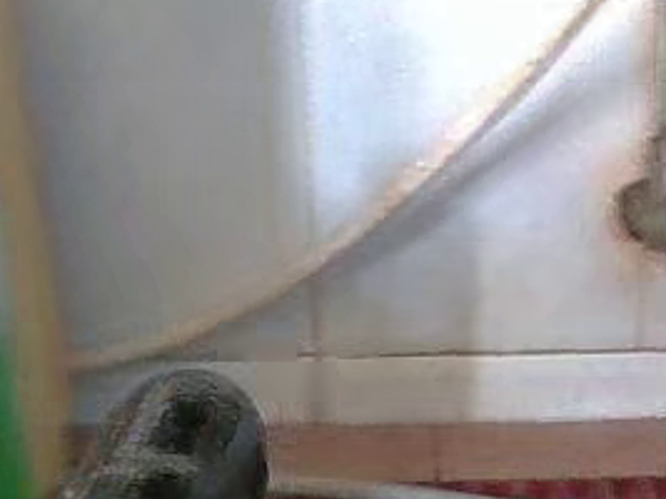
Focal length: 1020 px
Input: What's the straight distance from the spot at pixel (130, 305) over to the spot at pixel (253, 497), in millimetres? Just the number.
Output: 400
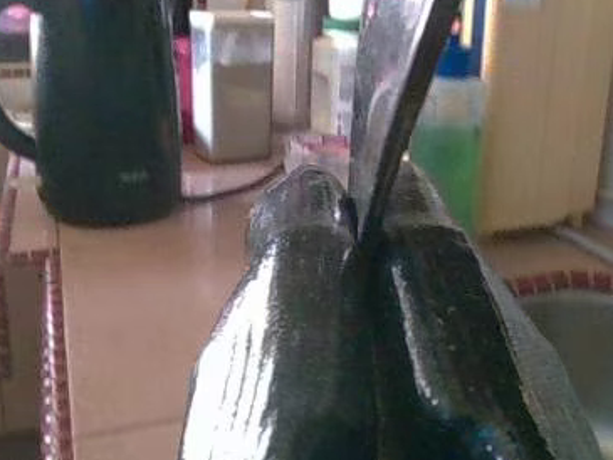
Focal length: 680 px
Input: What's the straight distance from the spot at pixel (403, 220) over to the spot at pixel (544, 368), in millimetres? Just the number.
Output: 21
